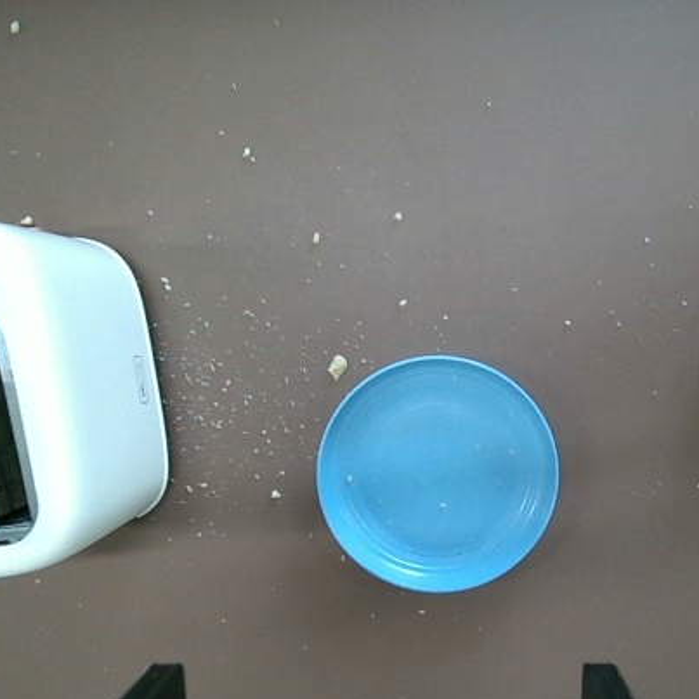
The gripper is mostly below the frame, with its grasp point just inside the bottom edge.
How far to the left or right of where the gripper is pointing is the white toaster seen at column 28, row 325 (cm)? left 22.9
How far to the left or right of where the gripper is pointing is the blue plate seen at column 436, row 472 (cm)? right 1.6
For the white toaster seen at column 28, row 325, give the up-or-down offset from the gripper's boresight in the wrist image. [cm] up 10.0
